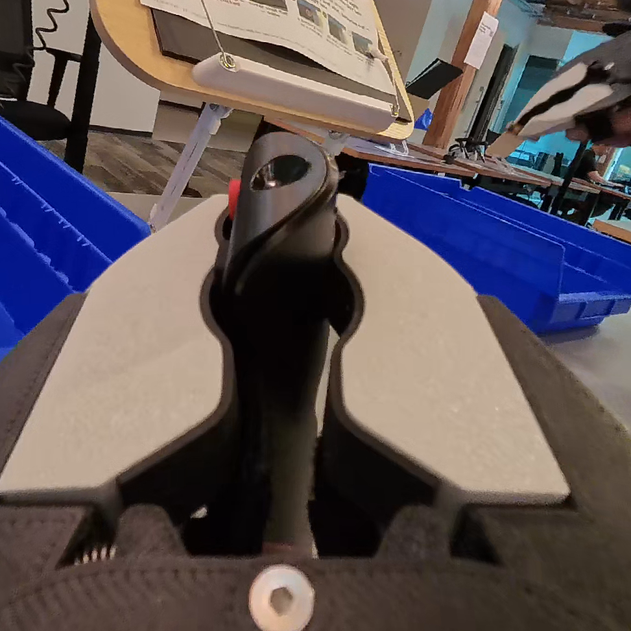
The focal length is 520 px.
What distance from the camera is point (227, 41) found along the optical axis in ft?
1.174

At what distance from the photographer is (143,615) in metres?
0.052

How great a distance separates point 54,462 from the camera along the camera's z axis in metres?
0.067

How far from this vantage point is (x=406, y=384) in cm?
7.9

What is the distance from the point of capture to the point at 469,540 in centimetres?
6.8

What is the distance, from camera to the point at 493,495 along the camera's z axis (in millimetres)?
67

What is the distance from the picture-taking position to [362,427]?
7.3cm

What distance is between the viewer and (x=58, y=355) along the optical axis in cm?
7.9

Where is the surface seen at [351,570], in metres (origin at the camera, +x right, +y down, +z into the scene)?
(0.003, 0.024, 0.056)

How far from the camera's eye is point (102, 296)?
0.090 metres
